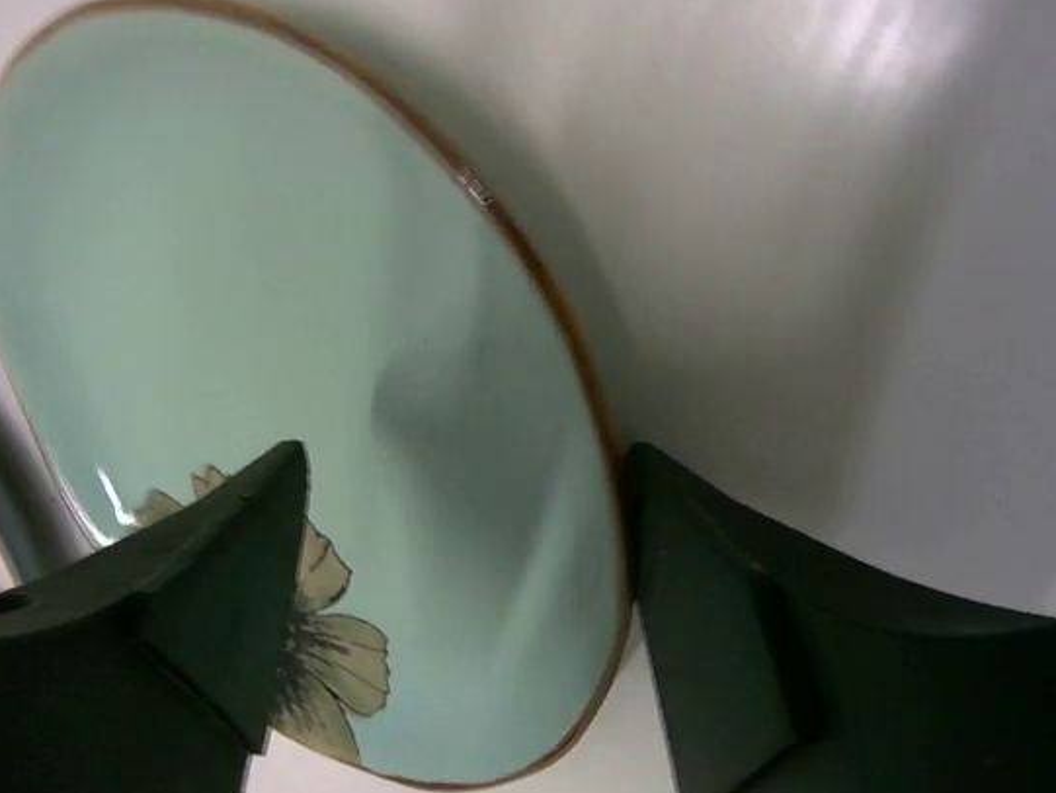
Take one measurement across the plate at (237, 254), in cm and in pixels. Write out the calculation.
Actual size ≈ 19.7 cm
Edge pixels: (8, 71), (606, 688)
Size in pixels = √((606 − 8)² + (688 − 71)²) = 859 px
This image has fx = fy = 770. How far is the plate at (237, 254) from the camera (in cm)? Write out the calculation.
Depth = focal length × actual size ÷ size in pixels = 770 × 19.7 ÷ 859 = 17.7 cm
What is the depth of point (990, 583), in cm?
11.9
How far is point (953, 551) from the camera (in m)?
0.12
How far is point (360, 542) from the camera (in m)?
0.19
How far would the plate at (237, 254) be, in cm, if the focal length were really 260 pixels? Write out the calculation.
Depth = focal length × actual size ÷ size in pixels = 260 × 19.7 ÷ 859 = 6.0 cm
